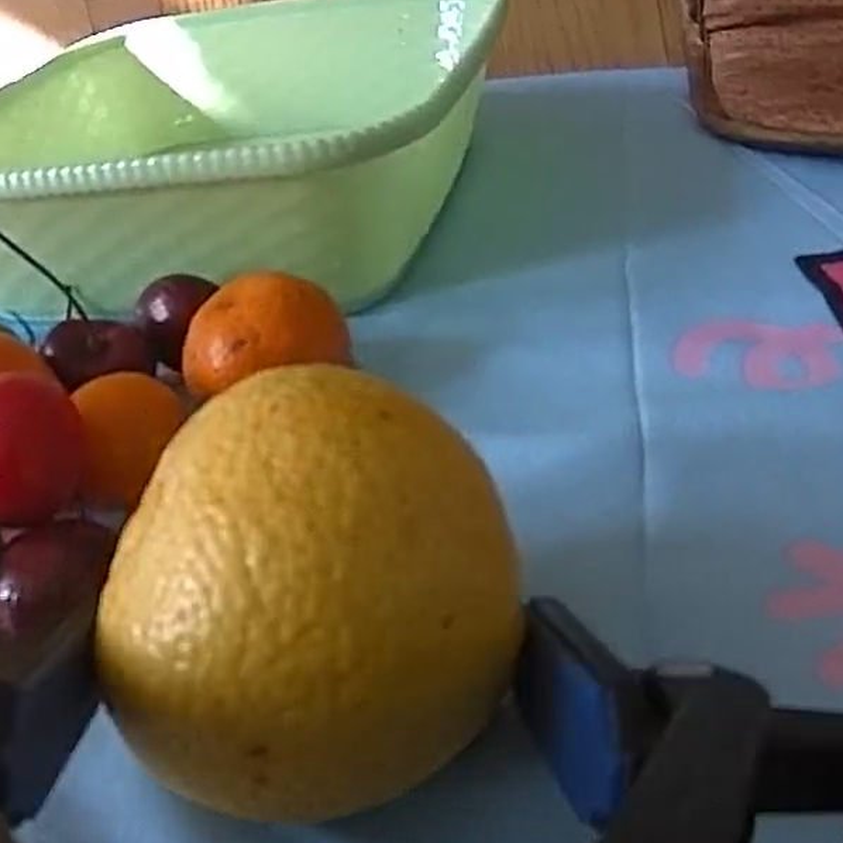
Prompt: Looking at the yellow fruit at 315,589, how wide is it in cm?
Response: 4.9

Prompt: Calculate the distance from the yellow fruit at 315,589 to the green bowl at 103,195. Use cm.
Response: 16.9

